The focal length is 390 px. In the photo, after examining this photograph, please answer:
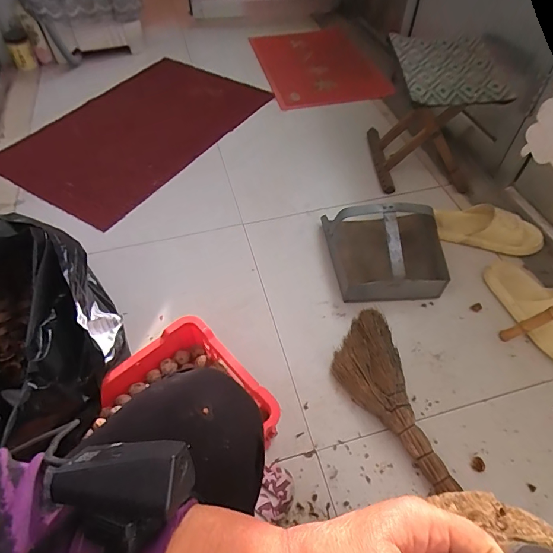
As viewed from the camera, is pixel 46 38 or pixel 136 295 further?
pixel 46 38

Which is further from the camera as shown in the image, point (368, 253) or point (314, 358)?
point (368, 253)

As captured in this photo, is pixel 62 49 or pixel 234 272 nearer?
pixel 234 272

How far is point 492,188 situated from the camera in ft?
3.72

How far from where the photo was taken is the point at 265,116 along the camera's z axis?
4.578 ft

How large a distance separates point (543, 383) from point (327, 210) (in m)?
0.62

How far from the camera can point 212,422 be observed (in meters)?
0.29

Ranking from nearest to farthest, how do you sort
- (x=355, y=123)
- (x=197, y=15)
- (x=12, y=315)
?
(x=12, y=315), (x=355, y=123), (x=197, y=15)

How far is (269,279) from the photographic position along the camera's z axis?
3.180 ft

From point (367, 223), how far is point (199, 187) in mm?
475

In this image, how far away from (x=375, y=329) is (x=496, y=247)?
17.09 inches

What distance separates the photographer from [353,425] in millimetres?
739

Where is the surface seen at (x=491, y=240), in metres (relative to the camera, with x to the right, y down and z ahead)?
(0.547, -0.091, 1.005)

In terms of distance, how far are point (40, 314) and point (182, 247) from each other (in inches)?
19.56

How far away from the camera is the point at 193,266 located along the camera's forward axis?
3.350 feet

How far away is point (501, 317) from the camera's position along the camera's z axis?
35.11 inches

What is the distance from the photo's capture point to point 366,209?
90.0 centimetres

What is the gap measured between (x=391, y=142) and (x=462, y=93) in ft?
1.06

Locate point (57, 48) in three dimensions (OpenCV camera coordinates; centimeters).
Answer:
(-83.1, -86.7, 150.1)

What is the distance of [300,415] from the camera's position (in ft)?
2.50

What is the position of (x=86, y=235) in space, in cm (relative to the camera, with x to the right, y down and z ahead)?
(-50.2, -10.8, 104.6)

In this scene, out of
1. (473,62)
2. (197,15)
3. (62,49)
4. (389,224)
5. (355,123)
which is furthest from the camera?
(197,15)

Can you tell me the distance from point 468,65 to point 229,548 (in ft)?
3.81
